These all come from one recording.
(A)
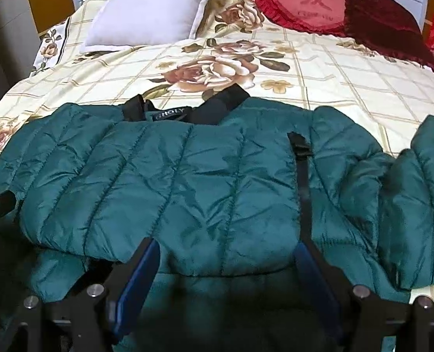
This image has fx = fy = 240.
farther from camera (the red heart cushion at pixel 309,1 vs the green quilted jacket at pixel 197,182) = red heart cushion
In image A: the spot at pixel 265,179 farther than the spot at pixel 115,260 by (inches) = 1.1
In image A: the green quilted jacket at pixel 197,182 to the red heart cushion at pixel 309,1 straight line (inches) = 36.2
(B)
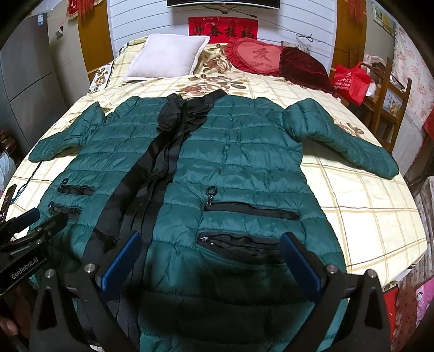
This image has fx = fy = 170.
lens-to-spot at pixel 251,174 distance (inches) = 8.6
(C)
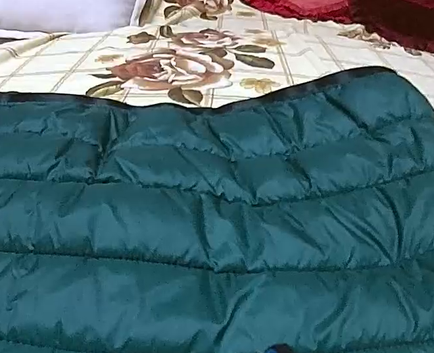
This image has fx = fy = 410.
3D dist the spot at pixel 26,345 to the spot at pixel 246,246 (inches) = 4.0
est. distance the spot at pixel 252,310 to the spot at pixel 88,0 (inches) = 31.6
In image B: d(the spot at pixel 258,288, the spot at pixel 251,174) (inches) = 5.7
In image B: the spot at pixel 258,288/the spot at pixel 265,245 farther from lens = spot at pixel 265,245
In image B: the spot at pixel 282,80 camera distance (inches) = 30.4
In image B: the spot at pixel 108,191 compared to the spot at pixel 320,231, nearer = spot at pixel 320,231
